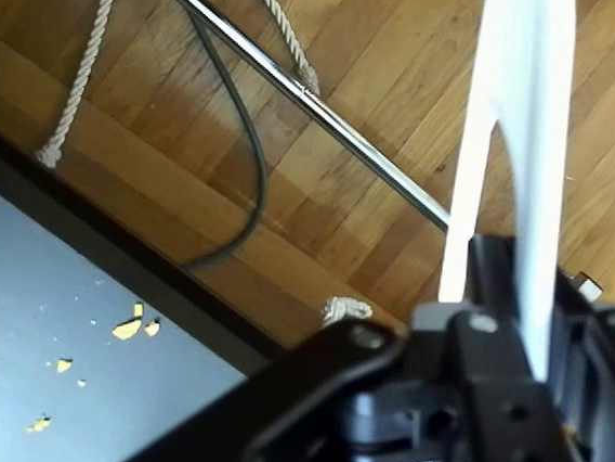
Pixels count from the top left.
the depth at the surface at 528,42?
13.5 centimeters.

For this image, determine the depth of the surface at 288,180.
I'd estimate 90.0 centimeters.

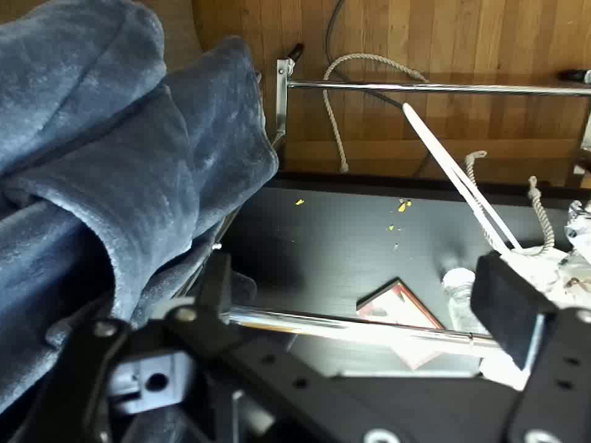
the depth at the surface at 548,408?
7.9 centimeters.

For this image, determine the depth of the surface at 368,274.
I'd estimate 87.6 centimeters.

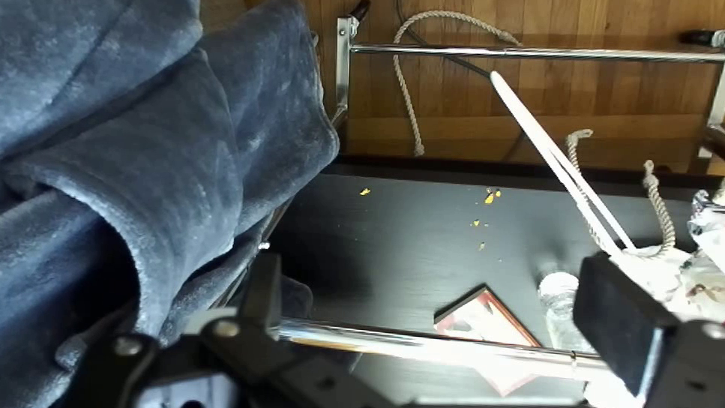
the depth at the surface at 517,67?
115.7 centimeters.

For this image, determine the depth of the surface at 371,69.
I'd estimate 119.5 centimeters.

